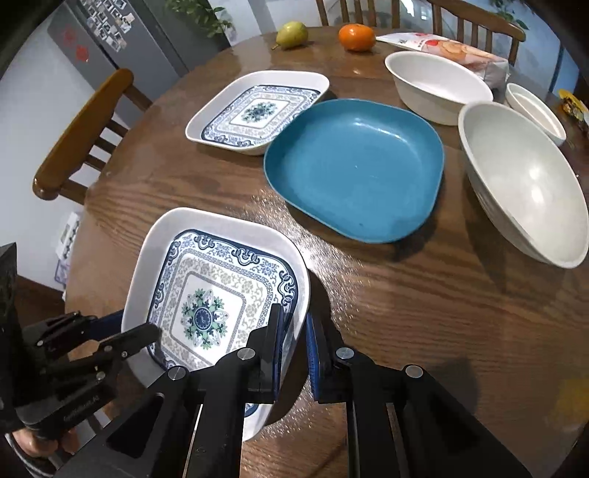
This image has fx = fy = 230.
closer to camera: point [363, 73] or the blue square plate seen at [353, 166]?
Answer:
The blue square plate seen at [353, 166]
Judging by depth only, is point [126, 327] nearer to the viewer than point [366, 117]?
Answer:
Yes
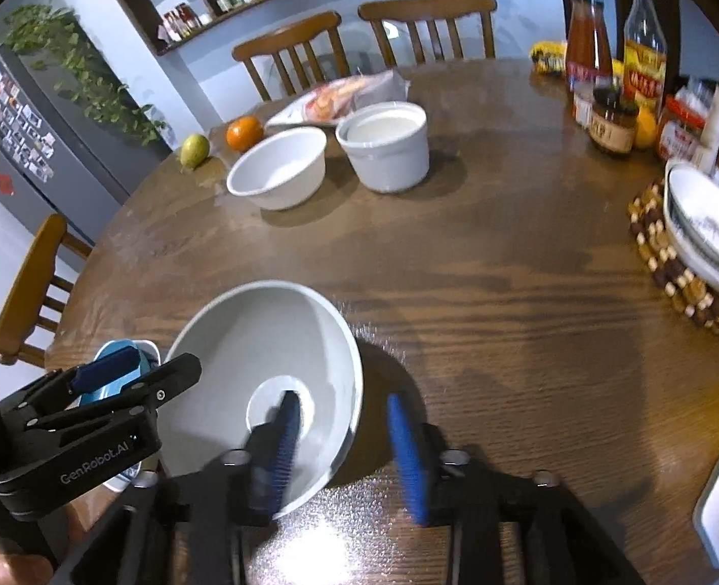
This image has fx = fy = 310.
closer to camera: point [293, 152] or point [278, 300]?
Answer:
Point [278, 300]
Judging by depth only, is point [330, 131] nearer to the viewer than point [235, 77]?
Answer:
Yes
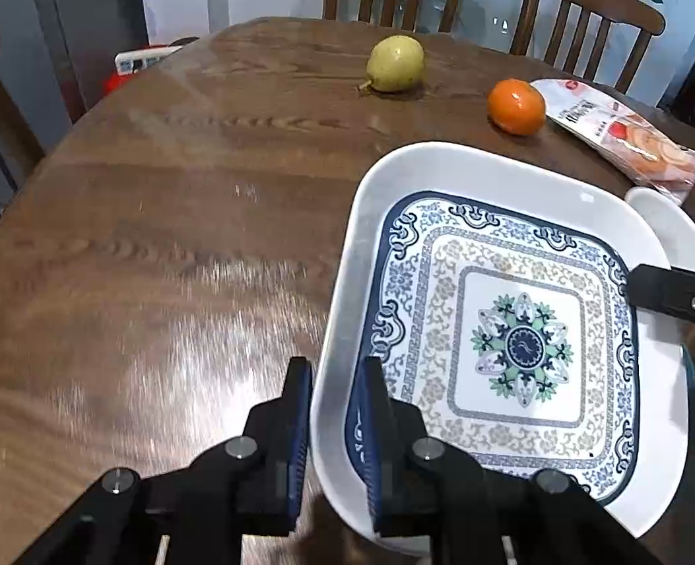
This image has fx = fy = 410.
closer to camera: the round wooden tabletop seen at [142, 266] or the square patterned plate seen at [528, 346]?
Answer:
The square patterned plate
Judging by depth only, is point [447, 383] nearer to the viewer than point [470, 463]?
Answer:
No
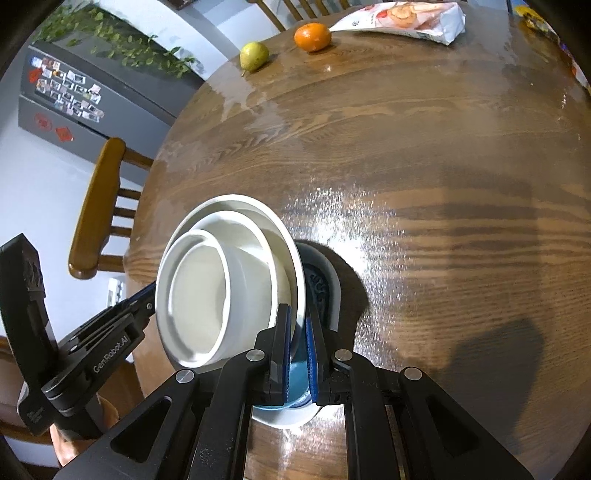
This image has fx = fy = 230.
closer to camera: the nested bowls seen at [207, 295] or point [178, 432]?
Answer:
Point [178, 432]
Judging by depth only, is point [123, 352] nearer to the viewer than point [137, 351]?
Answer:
Yes
